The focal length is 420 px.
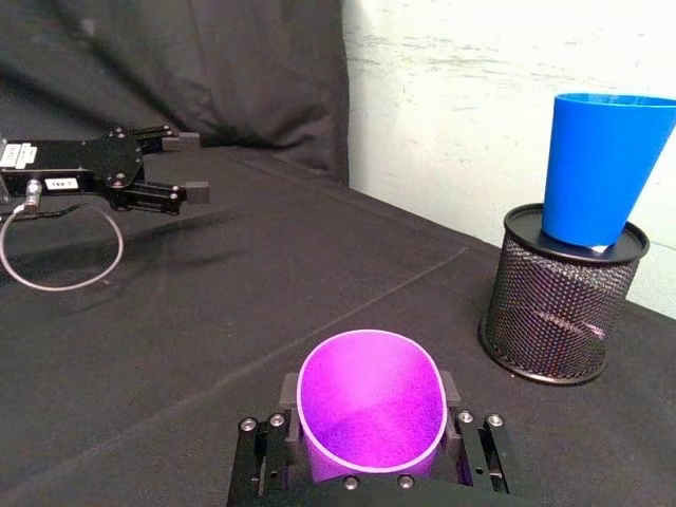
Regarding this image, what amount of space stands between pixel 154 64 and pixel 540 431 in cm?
75.0

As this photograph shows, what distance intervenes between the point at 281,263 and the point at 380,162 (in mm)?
604

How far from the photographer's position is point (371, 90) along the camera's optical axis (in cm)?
92.0

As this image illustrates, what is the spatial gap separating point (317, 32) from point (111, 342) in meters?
0.67

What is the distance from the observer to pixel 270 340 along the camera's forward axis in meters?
0.32

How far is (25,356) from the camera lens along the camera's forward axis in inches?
11.96

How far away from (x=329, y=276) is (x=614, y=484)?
0.26 m

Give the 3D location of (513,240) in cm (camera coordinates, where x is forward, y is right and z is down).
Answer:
(26.2, 11.1, -0.9)

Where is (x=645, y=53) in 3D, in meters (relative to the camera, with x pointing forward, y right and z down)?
(0.512, 0.383, -0.250)

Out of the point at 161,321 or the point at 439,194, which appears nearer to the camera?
the point at 161,321

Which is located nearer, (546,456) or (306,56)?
(546,456)

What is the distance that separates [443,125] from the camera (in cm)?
79.1

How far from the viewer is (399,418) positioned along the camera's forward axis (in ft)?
0.55

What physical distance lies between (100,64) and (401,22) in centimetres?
54.1

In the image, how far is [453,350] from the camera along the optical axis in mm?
310

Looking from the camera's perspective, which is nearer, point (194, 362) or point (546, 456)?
point (546, 456)

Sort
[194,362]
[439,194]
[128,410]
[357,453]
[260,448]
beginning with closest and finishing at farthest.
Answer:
[260,448], [357,453], [128,410], [194,362], [439,194]

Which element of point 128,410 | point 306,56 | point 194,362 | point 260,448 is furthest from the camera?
point 306,56

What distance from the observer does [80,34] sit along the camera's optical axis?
0.62 meters

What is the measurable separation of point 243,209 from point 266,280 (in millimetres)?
185

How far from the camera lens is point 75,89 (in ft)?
2.14

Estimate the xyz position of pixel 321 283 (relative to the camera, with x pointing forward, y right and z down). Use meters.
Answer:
(0.390, -0.015, 0.028)

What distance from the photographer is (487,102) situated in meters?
0.70
